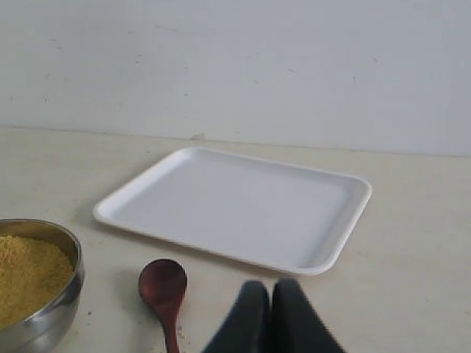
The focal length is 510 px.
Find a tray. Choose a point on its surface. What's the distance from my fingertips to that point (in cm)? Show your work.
Where the fingertips would meet: at (271, 316), depth ≈ 12.0 cm
Tray: at (277, 216), depth ≈ 53.4 cm
Ahead = object depth − fingertip depth = 53.4 − 12.0 = 41.4 cm
Right of the fingertips ≈ 0.4 cm
Down from the fingertips ≈ 0.6 cm
Total distance = √(ahead² + right² + down²) = √(41.4² + 0.4² + 0.6²) = 41.4 cm
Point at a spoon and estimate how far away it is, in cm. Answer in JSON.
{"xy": [163, 279], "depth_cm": 43.0}
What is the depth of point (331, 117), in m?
0.67
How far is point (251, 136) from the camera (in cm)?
70.0
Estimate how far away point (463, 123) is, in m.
0.64
